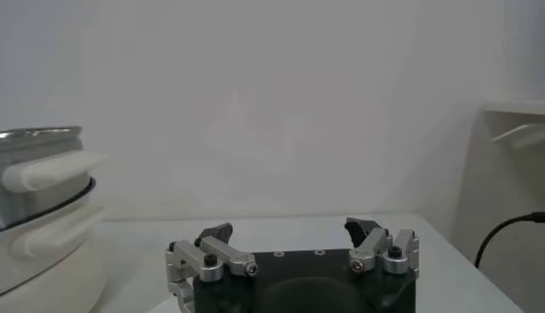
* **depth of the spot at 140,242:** 521 mm
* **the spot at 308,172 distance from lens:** 584 mm
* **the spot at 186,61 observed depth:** 539 mm
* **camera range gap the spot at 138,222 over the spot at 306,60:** 84 mm
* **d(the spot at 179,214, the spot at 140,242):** 111 mm
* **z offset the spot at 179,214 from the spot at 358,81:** 81 mm
